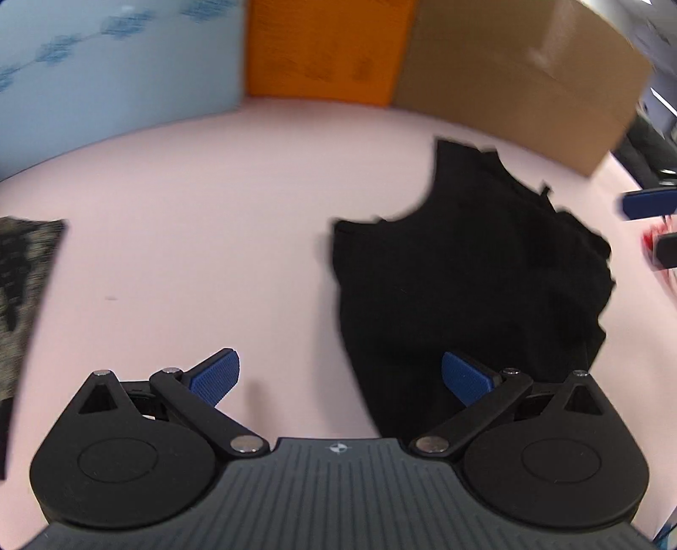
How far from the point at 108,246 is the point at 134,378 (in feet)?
0.357

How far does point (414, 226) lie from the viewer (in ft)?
0.764

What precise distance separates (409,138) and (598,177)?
460 millimetres

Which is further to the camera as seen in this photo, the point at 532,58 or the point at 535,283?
the point at 532,58

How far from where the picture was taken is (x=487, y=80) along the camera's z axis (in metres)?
0.346

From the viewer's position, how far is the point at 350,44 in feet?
1.046

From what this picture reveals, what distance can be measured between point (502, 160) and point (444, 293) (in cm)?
28.0

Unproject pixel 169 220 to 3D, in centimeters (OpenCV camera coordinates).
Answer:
(-12.7, -4.4, 21.1)

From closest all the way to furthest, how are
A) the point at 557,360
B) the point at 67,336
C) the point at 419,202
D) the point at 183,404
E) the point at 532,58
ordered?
the point at 183,404 → the point at 67,336 → the point at 557,360 → the point at 419,202 → the point at 532,58

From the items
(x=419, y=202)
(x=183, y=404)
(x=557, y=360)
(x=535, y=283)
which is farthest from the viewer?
(x=419, y=202)

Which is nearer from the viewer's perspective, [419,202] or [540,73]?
[419,202]

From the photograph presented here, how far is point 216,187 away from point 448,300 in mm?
197

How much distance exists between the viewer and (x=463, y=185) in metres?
0.269

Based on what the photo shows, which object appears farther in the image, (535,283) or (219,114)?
(219,114)

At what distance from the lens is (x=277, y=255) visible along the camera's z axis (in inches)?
8.10

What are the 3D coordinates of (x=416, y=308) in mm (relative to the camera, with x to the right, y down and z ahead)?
(46, 17, 183)

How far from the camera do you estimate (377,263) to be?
0.203 metres

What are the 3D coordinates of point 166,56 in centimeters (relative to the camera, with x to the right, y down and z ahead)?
(-18.2, -23.7, 23.8)

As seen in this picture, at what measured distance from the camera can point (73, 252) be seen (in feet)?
0.590

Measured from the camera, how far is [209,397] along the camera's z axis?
0.334 feet

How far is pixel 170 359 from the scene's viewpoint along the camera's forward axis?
0.153 metres

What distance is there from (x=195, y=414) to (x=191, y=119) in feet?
1.141

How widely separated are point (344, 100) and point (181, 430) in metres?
0.424
